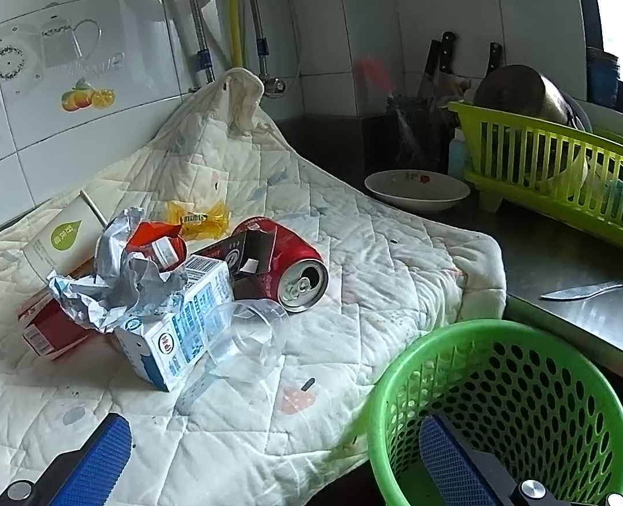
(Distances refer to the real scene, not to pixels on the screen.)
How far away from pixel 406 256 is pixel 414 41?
702 millimetres

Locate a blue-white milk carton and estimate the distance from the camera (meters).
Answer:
(180,327), 0.262 meters

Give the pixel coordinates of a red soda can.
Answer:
[293,263]

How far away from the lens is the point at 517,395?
35.6 cm

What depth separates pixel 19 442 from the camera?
198 millimetres

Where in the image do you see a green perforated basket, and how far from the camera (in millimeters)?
(504,408), 371 millimeters

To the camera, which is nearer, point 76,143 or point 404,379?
point 404,379

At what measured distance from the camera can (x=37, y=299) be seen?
10.78 inches

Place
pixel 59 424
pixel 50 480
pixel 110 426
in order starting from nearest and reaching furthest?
pixel 50 480
pixel 110 426
pixel 59 424

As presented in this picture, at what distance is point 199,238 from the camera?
51.0cm

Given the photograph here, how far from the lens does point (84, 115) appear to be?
1.648ft

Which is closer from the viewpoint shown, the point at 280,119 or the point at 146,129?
the point at 146,129

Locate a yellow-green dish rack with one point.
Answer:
[574,176]

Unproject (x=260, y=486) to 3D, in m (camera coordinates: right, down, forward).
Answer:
(-0.034, 0.165, 0.212)

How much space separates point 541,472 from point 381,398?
0.274 m

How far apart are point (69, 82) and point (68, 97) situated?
0.029 meters

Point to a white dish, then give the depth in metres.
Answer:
[417, 188], 0.641 metres

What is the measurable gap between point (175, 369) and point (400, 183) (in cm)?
52.8

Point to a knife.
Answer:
[585, 289]

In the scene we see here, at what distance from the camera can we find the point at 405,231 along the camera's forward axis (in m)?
0.478

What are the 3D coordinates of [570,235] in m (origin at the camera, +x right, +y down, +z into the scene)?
(0.437, -0.052, 0.486)

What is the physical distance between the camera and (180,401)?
24.8 cm

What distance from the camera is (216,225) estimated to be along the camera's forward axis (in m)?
0.509
